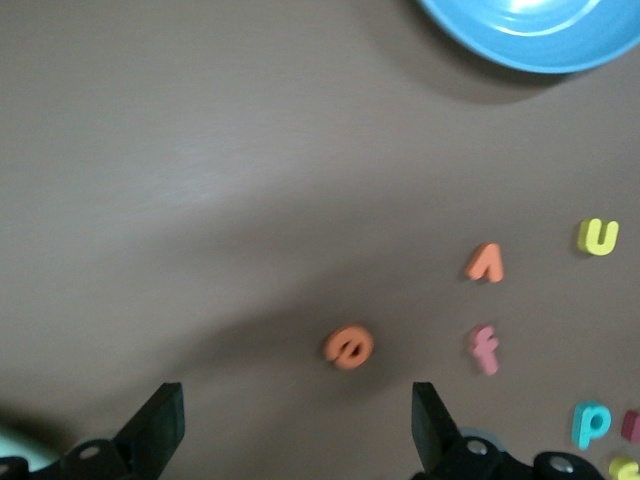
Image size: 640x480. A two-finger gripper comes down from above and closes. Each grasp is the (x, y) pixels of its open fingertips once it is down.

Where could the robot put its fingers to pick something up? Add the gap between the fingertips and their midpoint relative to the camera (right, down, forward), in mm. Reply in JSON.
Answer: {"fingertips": [[565, 233], [619, 239]], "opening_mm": 44, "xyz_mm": [187, -6, 266]}

